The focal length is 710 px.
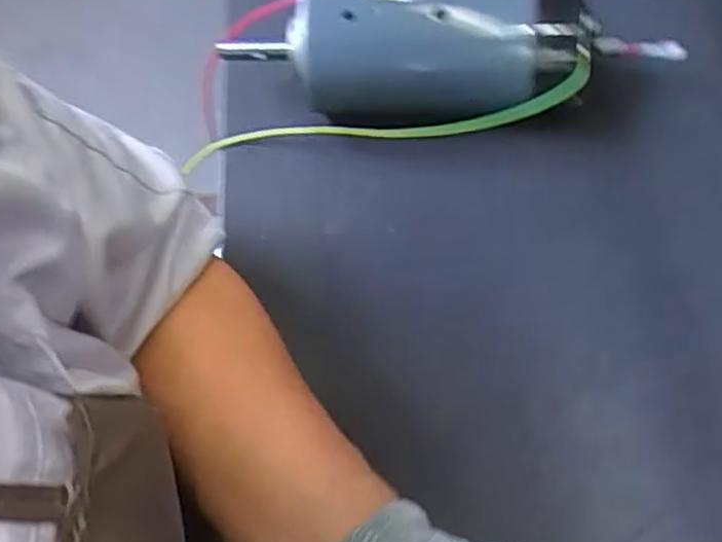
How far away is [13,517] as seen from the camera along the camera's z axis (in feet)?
0.569

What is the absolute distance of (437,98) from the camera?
0.413 meters

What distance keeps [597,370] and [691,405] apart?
0.047 m

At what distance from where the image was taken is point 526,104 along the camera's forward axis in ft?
1.258

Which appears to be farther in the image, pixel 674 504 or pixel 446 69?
pixel 446 69

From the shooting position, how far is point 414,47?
38.9cm

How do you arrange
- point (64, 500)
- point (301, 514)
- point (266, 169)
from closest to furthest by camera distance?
point (64, 500), point (301, 514), point (266, 169)

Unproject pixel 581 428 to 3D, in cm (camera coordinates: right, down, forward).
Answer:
(10.7, 7.6, 34.1)

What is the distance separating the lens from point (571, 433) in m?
0.341

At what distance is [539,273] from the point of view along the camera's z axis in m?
0.380

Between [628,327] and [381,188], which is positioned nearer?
[628,327]

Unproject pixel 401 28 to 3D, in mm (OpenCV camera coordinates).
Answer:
(22, -131, 383)

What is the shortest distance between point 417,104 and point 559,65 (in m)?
0.084

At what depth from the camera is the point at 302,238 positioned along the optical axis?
0.417 meters

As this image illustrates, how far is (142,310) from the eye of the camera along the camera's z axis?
0.941ft

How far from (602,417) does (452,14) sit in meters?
0.220

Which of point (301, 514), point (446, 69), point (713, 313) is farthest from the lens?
point (446, 69)

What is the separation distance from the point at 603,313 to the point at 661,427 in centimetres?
6.3

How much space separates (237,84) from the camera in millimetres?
449

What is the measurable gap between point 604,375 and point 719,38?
9.40 inches

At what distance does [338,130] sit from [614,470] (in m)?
0.238

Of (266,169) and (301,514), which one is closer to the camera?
(301,514)

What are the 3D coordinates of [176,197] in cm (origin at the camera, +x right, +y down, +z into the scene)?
(-7.3, -2.9, 28.5)
